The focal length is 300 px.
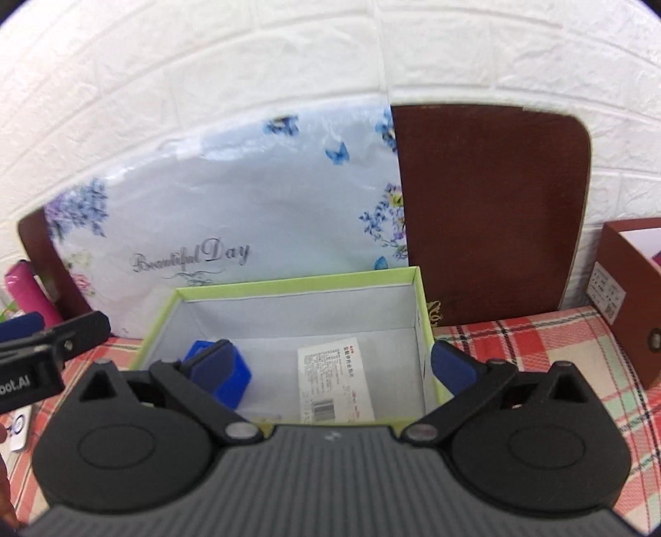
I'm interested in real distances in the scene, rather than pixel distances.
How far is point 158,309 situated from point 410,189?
35.6 centimetres

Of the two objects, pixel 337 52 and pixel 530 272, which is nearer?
pixel 337 52

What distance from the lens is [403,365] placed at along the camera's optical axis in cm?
30.3

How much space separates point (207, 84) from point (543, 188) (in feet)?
1.121

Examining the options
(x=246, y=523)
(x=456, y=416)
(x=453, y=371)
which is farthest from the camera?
(x=453, y=371)

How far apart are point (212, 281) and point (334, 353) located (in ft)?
0.528

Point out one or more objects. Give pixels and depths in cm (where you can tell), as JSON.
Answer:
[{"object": "white medicine box", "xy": [335, 386], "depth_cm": 28.6}, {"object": "red checked cloth", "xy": [537, 347], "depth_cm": 27.6}, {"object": "brown board", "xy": [488, 207], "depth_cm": 26.3}, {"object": "blue box", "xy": [231, 376]}, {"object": "green-rimmed open box", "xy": [298, 285], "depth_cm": 31.5}, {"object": "brown box", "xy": [632, 298]}]

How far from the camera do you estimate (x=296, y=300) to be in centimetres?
32.5

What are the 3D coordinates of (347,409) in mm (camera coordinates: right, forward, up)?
(15, 267, -134)

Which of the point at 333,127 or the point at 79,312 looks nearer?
the point at 333,127

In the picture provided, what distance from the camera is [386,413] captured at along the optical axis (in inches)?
10.54

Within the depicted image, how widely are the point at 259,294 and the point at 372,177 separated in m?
0.170

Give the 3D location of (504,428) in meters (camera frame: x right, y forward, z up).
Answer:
(0.037, 0.052, -0.035)

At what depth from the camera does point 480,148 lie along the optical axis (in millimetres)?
234

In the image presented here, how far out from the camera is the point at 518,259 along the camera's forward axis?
289 millimetres

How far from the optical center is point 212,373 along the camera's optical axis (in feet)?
0.339

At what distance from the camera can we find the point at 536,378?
75 millimetres

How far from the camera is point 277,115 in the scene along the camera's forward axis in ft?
0.813
